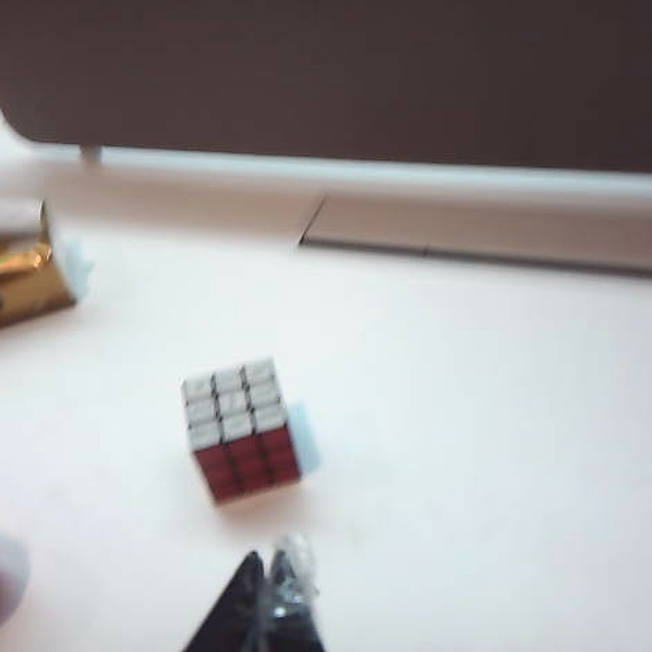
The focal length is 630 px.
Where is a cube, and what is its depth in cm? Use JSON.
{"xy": [236, 413], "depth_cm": 36.6}
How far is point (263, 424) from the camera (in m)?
0.358
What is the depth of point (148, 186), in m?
0.708
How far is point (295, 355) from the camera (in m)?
0.478
